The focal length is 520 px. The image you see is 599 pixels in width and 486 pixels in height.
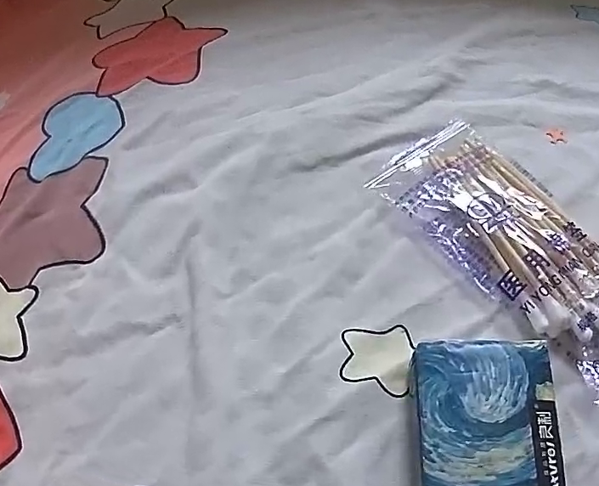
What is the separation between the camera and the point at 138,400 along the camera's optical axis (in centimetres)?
18.2

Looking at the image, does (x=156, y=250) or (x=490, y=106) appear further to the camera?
(x=490, y=106)

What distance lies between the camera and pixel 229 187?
0.750ft

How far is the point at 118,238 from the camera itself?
223mm

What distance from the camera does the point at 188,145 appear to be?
9.73 inches

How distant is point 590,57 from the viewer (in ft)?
0.872

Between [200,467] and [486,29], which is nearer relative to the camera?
[200,467]

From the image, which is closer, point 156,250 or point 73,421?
point 73,421

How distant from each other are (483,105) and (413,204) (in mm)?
75

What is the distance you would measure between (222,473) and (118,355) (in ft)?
0.208

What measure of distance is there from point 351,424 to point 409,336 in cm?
3.8

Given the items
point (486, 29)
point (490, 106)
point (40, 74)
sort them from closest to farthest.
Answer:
point (490, 106) → point (486, 29) → point (40, 74)

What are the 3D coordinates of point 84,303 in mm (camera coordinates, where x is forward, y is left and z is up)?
(208, 91, -22)

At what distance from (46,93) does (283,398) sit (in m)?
0.246

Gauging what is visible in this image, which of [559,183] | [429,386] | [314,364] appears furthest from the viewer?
[559,183]

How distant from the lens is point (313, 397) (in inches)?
6.85

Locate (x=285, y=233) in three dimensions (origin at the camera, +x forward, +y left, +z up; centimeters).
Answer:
(21.3, 0.6, 0.4)

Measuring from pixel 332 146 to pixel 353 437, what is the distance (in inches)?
5.10

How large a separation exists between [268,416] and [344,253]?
0.229 ft

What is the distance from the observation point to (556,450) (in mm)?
136

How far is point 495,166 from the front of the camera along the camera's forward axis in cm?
22.2

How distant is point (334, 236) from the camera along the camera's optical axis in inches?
8.25

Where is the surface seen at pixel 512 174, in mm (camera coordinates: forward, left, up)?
(218, -93, 33)
